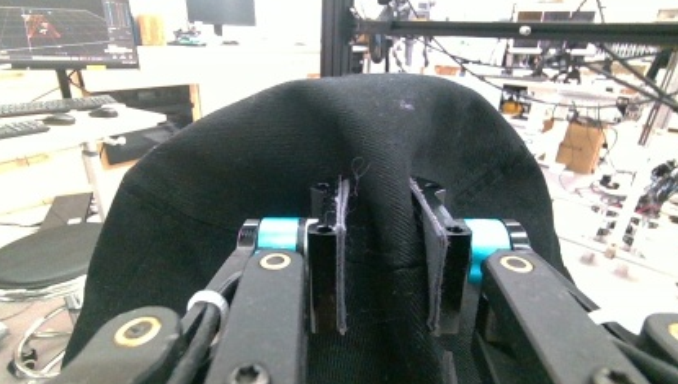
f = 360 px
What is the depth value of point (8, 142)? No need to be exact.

approximately 104 cm

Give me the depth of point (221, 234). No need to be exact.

approximately 13 cm

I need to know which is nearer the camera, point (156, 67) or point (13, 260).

point (13, 260)

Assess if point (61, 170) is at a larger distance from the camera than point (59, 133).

yes

